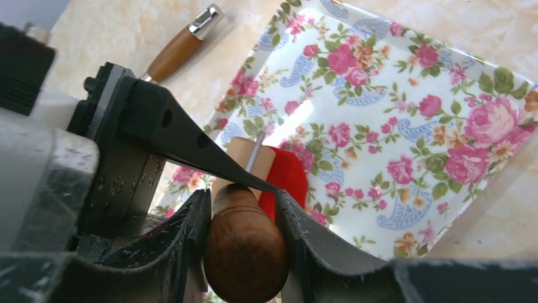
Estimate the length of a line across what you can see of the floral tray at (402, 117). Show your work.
True span: about 21.3 cm
Edges: (256, 44), (482, 189)
Apparent span = sqrt((482 - 256)^2 + (189 - 44)^2) = 269 px
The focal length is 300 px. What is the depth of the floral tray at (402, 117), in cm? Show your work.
Depth = focal length * true span / apparent span = 300 * 21.3 / 269 = 23.8 cm
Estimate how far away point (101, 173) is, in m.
0.109
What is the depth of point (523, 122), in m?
0.184
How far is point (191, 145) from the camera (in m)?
0.141
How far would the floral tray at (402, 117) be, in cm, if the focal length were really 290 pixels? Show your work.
Depth = focal length * true span / apparent span = 290 * 21.3 / 269 = 23.0 cm
